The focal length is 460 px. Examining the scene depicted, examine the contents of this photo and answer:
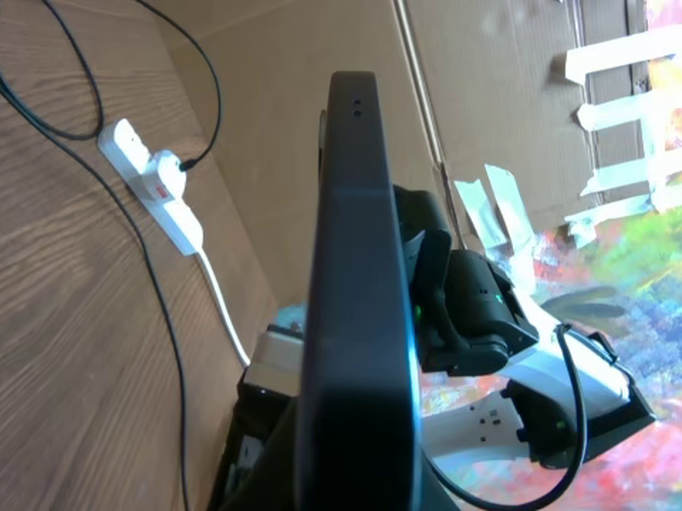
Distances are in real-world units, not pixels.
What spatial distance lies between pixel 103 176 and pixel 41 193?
113 mm

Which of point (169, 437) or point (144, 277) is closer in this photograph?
point (169, 437)

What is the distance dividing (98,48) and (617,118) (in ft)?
3.147

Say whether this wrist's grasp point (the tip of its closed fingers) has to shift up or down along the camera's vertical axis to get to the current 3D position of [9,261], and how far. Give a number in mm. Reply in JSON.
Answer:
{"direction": "up", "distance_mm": 29}

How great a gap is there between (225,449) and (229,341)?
0.174 meters

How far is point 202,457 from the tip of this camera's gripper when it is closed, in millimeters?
526

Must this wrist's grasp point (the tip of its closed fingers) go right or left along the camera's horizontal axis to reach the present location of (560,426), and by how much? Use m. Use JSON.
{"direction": "right", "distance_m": 0.219}

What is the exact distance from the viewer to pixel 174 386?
0.533 m

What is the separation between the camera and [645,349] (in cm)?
119.0

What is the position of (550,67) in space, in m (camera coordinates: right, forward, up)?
(0.411, 0.915, 0.369)

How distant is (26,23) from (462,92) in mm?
737

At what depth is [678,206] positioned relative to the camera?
1.041 m

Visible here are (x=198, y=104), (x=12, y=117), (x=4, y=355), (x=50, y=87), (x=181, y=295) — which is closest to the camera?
(x=4, y=355)

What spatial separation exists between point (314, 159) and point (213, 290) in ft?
1.251

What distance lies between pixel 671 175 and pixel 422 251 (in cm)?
102.0

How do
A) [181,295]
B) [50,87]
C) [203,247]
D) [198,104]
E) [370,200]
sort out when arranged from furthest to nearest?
1. [198,104]
2. [203,247]
3. [181,295]
4. [50,87]
5. [370,200]

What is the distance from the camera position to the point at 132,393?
1.496 feet

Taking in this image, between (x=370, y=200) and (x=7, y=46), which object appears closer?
(x=370, y=200)

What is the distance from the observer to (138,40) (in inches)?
29.47

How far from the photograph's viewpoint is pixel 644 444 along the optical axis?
130.9 centimetres

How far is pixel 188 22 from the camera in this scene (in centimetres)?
86.0

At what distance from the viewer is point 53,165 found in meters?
0.441

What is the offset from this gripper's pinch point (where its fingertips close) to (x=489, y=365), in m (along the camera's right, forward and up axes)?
(0.103, 0.217, -0.040)

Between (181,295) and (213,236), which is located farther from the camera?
(213,236)

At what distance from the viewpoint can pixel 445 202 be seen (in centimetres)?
101.6

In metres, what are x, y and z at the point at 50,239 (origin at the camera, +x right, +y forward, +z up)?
(-0.264, 0.408, 0.015)

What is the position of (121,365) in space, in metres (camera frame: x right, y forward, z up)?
(-0.219, 0.452, -0.110)
